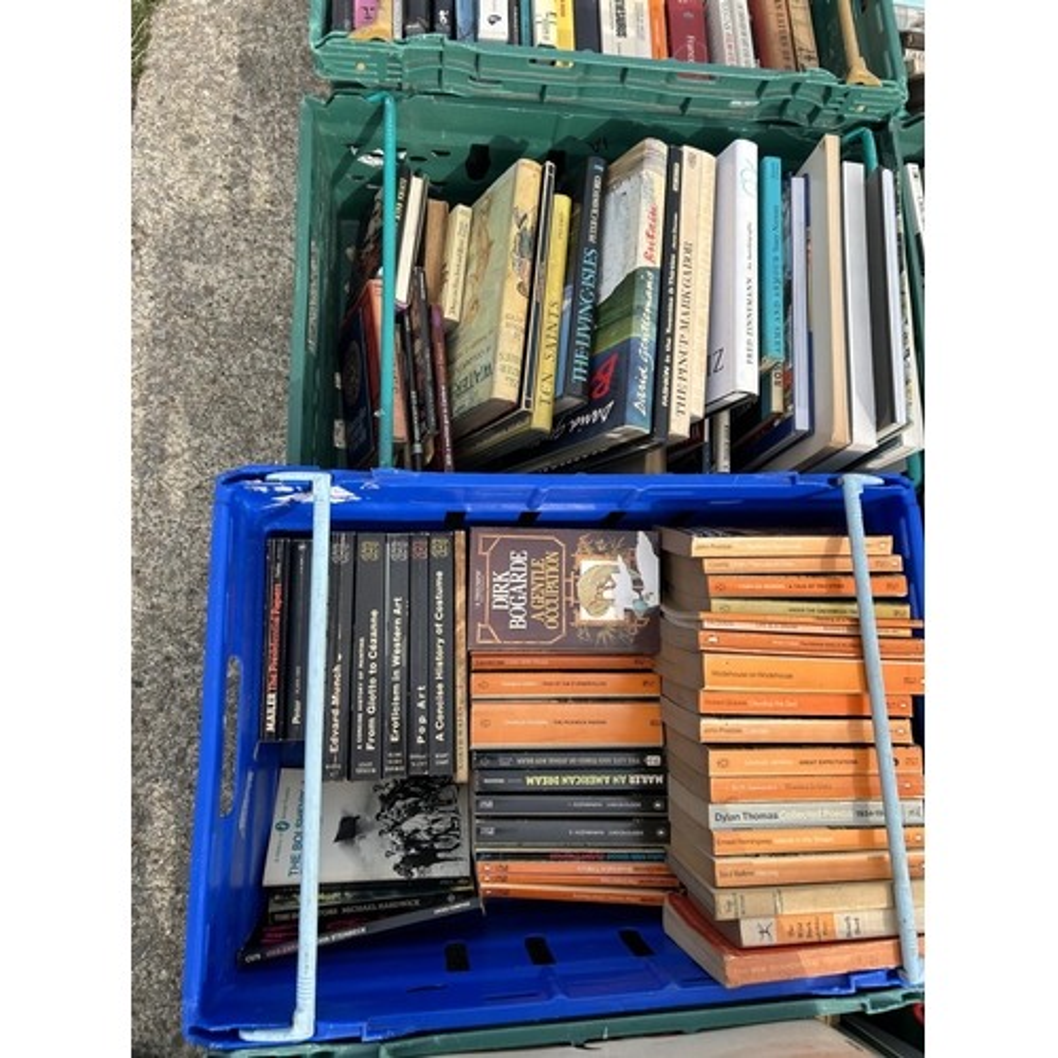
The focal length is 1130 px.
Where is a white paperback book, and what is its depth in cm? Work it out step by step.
Location: (855, 322)
Edges: (853, 462), (855, 161)
Apparent size = sqrt((855 - 853)^2 + (462 - 161)^2) = 301 px
Real size: about 26.0 cm
Distance from the camera = focal length * real size / apparent size = 1130 * 26.0 / 301 = 97.6 cm
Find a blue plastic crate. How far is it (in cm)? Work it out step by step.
Location: (500, 938)
Edges: (246, 1046), (690, 481)
Apparent size = sqrt((690 - 246)^2 + (1046 - 481)^2) = 719 px
Real size: about 58.4 cm
Distance from the camera = focal length * real size / apparent size = 1130 * 58.4 / 719 = 91.8 cm
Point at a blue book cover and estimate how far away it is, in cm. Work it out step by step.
Location: (771, 263)
Edges: (771, 157), (771, 367)
Apparent size = 367 - 157 = 210 px
Real size: about 18.4 cm
Distance from the camera = focal length * real size / apparent size = 1130 * 18.4 / 210 = 99.0 cm
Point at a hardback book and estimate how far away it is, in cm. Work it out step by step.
Location: (824, 316)
Edges: (811, 468), (828, 134)
Apparent size = sqrt((828 - 811)^2 + (468 - 134)^2) = 334 px
Real size: about 29.0 cm
Distance from the camera = focal length * real size / apparent size = 1130 * 29.0 / 334 = 98.1 cm
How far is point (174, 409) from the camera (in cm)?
118.7
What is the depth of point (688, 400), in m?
0.965
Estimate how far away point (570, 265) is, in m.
1.017
